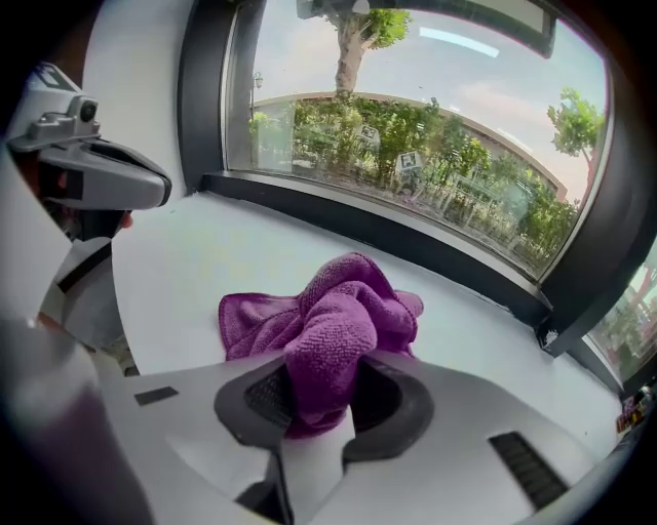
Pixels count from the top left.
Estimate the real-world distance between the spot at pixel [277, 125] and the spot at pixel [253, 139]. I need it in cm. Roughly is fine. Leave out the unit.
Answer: 10
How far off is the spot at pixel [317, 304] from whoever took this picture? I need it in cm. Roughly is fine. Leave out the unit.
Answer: 9
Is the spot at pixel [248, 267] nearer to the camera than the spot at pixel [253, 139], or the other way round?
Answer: spot at pixel [248, 267]
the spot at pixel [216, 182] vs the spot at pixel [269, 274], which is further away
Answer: spot at pixel [216, 182]
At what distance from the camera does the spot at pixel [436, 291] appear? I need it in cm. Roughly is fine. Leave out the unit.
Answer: 23
